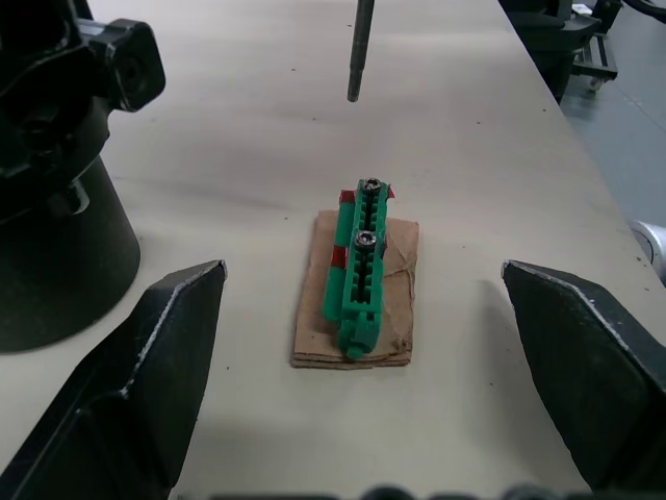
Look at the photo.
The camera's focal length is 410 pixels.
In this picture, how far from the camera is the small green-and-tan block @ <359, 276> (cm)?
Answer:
9.8 cm.
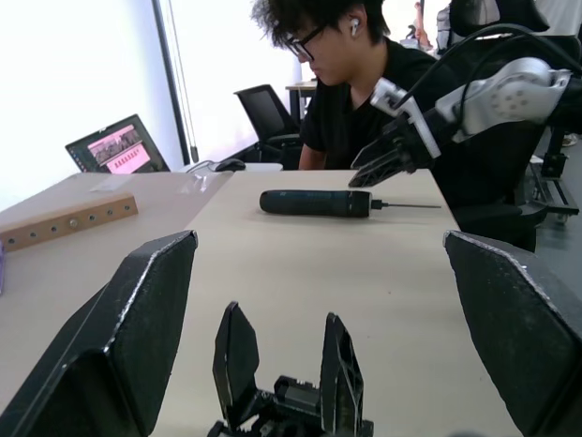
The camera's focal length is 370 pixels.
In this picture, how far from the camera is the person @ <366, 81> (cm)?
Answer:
79.9 cm.
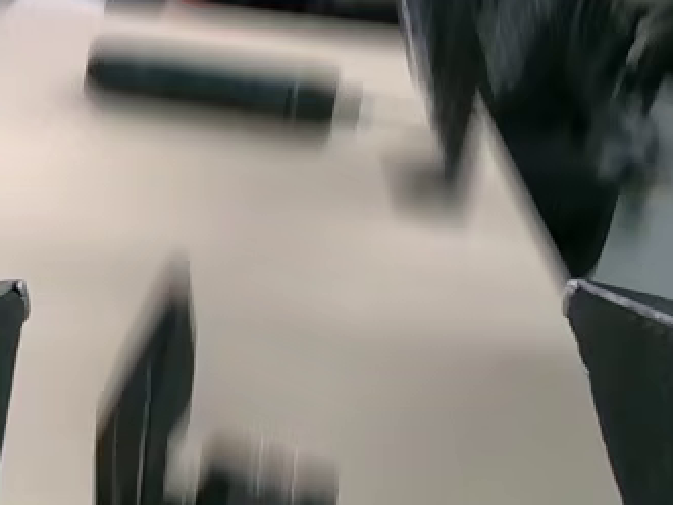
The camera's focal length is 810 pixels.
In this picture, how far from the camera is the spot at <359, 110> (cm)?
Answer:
58.7 cm.
